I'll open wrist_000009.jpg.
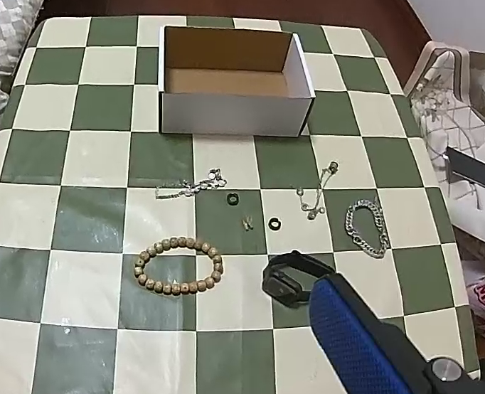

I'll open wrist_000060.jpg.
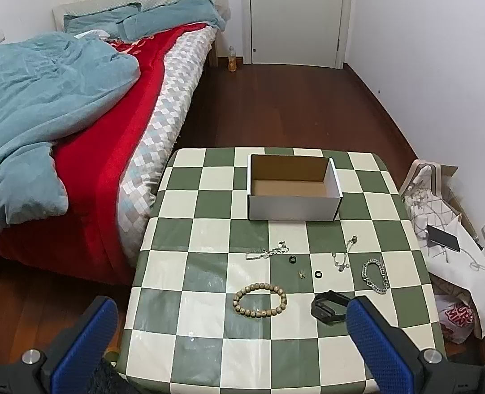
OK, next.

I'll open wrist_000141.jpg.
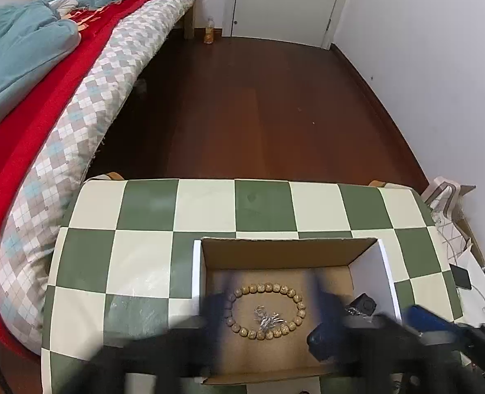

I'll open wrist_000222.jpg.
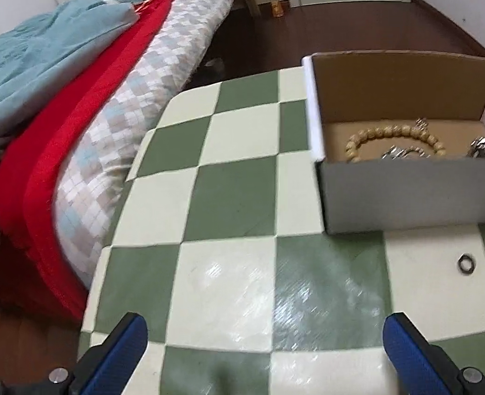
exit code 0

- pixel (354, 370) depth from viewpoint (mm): 132
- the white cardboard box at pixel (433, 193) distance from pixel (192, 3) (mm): 909
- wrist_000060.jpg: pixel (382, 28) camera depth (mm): 1487
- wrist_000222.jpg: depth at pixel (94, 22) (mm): 550
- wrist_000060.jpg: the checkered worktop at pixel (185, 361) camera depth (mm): 365
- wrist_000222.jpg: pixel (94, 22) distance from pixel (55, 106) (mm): 306
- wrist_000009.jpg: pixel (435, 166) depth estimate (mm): 946
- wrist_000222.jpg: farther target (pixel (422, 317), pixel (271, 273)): pixel (271, 273)
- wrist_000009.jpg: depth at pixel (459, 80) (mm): 1008
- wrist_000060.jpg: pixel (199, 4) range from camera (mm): 1736
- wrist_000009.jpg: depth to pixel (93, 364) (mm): 374
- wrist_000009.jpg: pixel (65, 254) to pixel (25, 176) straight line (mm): 114
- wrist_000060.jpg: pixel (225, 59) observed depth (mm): 2332
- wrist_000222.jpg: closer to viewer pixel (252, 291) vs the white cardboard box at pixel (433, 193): white cardboard box at pixel (433, 193)
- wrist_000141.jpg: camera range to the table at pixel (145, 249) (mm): 277
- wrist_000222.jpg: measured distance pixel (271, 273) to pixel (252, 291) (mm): 18
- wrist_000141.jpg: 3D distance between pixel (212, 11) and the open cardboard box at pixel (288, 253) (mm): 2100
